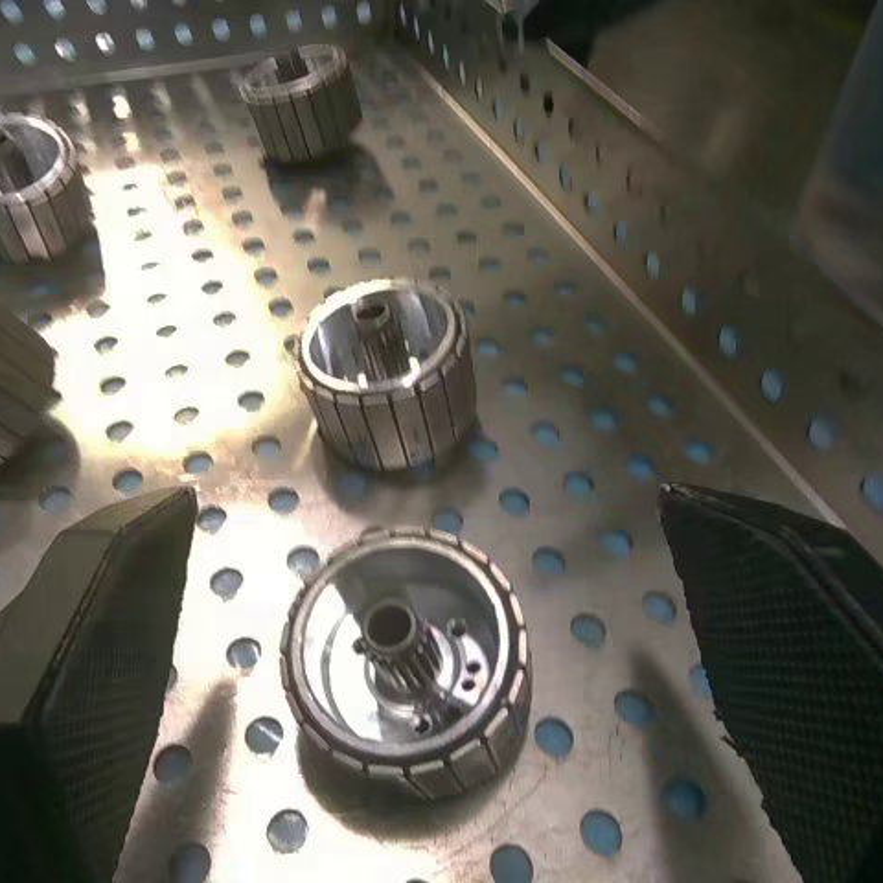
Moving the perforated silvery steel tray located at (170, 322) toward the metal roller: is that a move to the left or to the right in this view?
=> right
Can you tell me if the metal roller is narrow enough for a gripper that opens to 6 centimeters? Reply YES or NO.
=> YES
